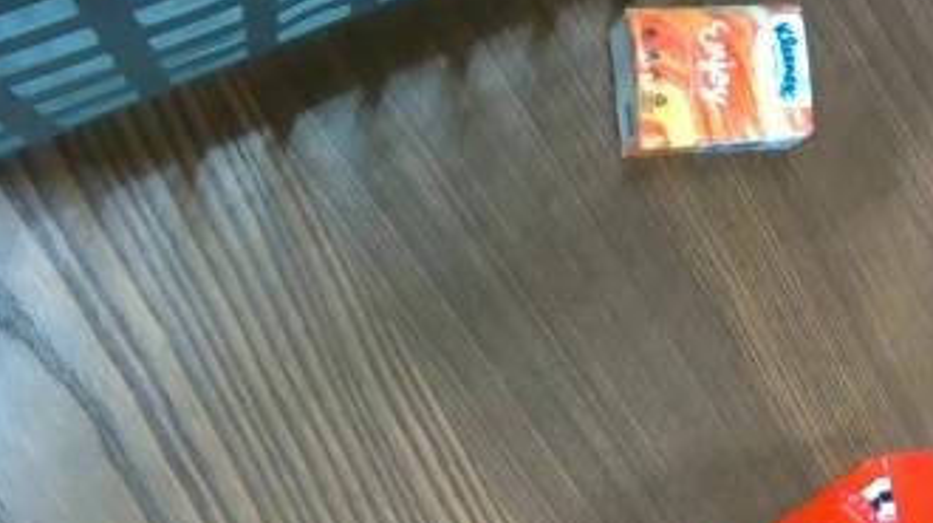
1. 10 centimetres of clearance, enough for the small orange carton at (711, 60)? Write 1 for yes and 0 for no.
1
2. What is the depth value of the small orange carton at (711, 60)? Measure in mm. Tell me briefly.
In camera coordinates, the small orange carton at (711, 60) has a depth of 350 millimetres.
